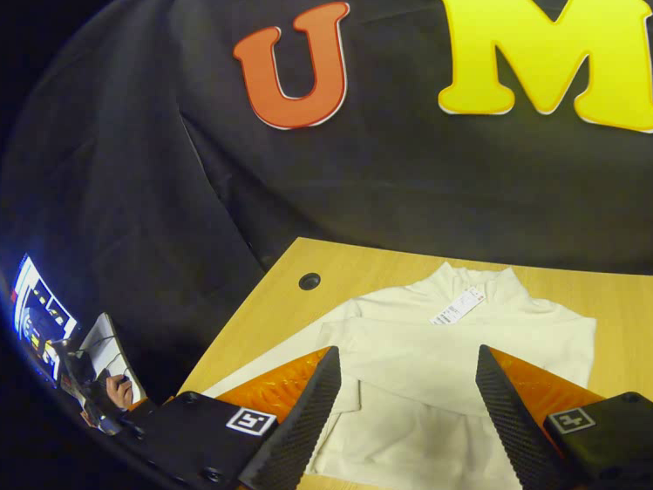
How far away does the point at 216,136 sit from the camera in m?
0.731

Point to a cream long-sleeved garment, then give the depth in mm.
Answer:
[451, 402], 332 mm

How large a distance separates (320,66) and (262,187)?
0.414 metres

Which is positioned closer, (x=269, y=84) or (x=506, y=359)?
(x=506, y=359)

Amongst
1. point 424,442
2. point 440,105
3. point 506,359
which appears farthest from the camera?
point 440,105

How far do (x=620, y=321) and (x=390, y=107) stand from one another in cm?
64.8

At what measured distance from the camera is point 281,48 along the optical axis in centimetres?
46.1

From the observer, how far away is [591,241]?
1.184 ft

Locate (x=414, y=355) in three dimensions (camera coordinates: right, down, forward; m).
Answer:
(0.138, 0.216, 0.423)

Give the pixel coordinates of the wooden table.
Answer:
(634, 368)

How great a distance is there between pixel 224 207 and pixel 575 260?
100.9 cm

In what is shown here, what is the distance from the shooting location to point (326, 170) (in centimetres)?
60.8

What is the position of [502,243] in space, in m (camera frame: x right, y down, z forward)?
(0.357, -0.001, 0.486)

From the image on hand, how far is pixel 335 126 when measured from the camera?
52.1 centimetres

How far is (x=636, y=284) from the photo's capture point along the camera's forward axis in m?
0.307

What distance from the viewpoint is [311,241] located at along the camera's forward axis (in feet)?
2.610

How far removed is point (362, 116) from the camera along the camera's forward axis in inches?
18.62

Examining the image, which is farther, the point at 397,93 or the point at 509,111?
the point at 397,93

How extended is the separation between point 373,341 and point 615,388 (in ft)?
1.487
